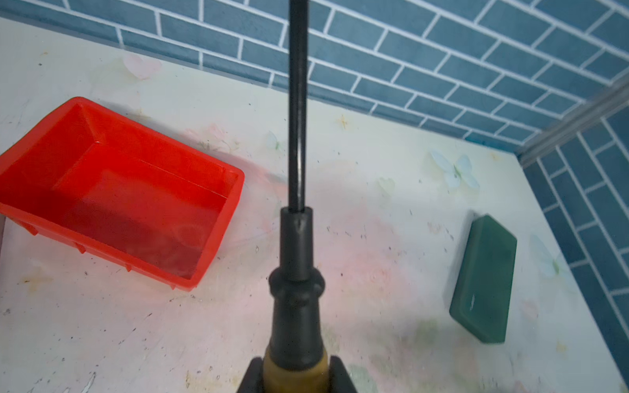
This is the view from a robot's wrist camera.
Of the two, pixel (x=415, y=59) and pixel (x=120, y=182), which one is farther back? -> pixel (x=415, y=59)
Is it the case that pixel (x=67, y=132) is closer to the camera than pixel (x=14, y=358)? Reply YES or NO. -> NO
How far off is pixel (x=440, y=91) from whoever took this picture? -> approx. 21.1 inches
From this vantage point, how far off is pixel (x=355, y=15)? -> approx. 16.1 inches
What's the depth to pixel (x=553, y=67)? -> approx. 20.2 inches
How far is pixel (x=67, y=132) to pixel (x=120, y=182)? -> approx. 2.6 inches
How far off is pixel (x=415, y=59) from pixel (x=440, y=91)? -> approx. 3.9 inches
